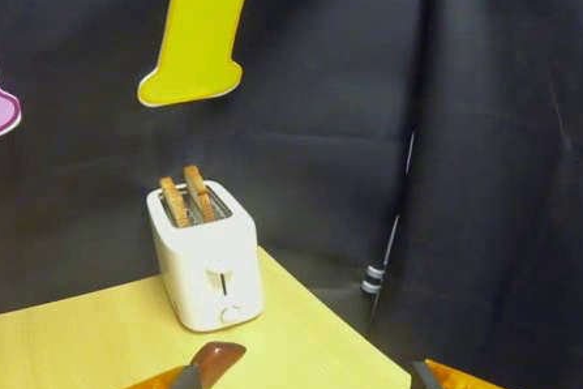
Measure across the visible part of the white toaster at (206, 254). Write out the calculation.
Physical size ~ 12.7 cm
Edges: (159, 265), (256, 244)
Apparent size = sqrt((256 - 159)**2 + (265 - 244)**2) = 99 px
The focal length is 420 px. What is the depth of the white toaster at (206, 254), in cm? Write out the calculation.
Depth = focal length * physical size / apparent size = 420 * 12.7 / 99 = 53.9 cm
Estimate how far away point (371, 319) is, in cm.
84.7
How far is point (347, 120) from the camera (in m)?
0.674
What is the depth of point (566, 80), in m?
0.483
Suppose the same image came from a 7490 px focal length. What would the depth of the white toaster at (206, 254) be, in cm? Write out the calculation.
Depth = focal length * physical size / apparent size = 7490 * 12.7 / 99 = 960.8 cm
